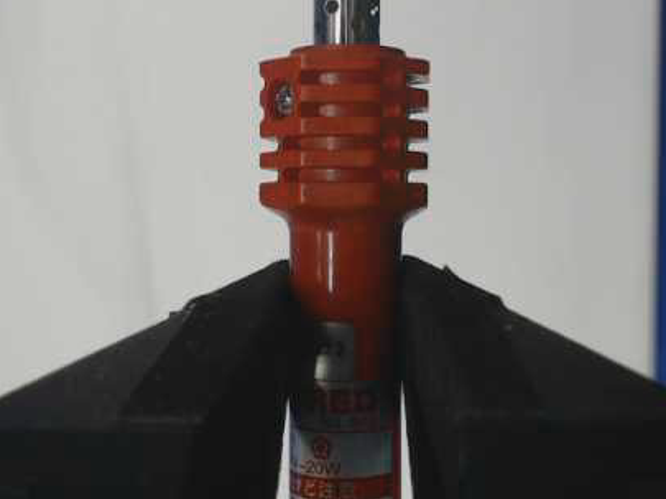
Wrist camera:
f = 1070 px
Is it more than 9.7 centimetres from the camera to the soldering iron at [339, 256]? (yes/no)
yes

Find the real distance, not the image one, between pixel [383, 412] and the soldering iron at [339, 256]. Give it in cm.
2.3

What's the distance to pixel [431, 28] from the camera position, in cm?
34.1

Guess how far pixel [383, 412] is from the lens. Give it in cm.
15.2

